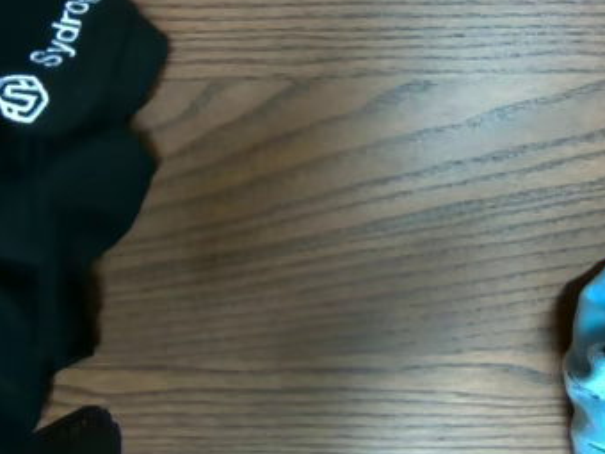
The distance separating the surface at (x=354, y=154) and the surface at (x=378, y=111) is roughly 2.0 centimetres.
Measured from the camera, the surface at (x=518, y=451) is 25.5 centimetres away.
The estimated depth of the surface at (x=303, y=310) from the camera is 25.5 centimetres.
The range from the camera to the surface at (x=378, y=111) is 23.7 centimetres.
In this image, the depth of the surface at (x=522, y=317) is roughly 24.4 centimetres.
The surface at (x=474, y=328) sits 24.8 centimetres from the camera.
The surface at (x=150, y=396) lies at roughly 27.1 centimetres from the camera.
